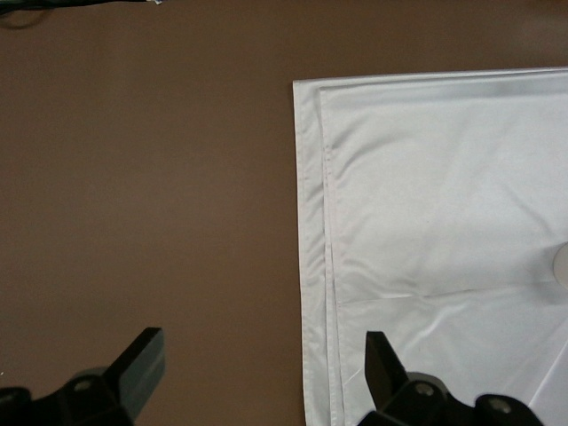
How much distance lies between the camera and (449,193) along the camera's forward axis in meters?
0.568

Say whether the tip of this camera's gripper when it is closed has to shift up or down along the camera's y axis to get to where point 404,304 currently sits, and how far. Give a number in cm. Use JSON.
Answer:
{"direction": "down", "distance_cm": 8.4}

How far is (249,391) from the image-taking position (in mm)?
574

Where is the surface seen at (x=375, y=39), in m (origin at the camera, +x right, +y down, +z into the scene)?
(0.148, -0.295, 0.568)

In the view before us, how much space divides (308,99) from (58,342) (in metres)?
0.584

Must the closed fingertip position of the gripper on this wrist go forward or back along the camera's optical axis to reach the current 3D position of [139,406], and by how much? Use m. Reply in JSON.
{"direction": "back", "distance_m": 0.038}

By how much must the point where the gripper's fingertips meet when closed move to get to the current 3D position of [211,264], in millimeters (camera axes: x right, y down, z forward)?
(-115, 16, 410)

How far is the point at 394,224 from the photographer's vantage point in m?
0.569

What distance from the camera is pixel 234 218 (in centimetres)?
57.3

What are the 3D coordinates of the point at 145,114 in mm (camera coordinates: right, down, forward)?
(-236, -171, 573)

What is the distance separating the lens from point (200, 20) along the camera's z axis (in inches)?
22.49

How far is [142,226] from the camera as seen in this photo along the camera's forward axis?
1.885 ft

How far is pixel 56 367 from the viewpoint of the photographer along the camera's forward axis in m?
0.575

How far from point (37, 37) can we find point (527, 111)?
827 mm

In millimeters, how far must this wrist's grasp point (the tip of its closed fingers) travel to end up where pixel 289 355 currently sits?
443

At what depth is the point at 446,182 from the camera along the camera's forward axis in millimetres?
567

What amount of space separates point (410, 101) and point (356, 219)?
21.5 cm

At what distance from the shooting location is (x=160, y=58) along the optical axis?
0.572 metres

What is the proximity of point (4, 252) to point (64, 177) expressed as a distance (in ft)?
0.532

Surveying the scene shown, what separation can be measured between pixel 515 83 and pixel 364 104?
0.827 ft

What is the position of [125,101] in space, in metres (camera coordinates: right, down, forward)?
(-0.271, -0.193, 0.573)

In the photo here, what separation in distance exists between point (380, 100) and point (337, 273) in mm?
294
